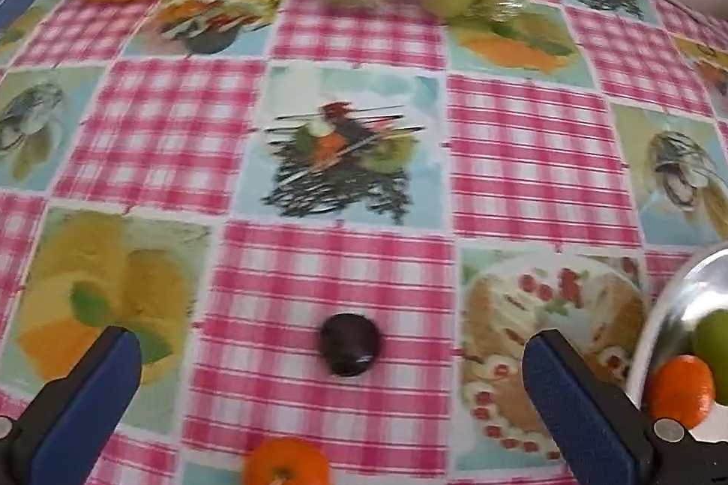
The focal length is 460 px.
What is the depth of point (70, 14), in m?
0.376
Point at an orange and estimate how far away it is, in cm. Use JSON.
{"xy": [287, 479], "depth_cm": 15.6}
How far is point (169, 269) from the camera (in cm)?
23.6
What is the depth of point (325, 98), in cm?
29.7
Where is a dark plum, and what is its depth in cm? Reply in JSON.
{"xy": [349, 344], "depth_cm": 19.4}
